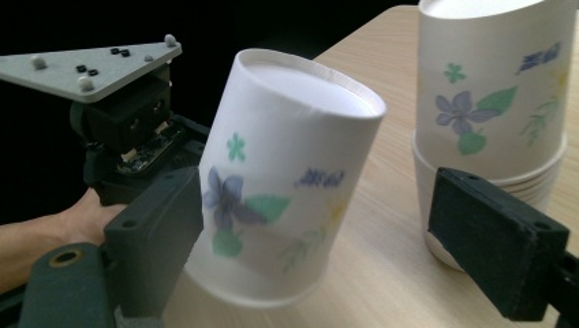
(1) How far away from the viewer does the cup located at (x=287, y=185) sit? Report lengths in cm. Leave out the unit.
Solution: 12.2
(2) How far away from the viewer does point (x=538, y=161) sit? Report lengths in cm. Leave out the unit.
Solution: 13.7
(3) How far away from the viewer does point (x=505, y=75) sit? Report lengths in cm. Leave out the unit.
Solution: 11.6
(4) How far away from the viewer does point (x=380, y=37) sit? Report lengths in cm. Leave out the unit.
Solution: 52.1
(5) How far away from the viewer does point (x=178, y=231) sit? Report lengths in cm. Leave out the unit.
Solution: 7.8
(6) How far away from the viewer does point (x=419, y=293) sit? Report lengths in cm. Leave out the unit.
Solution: 21.5
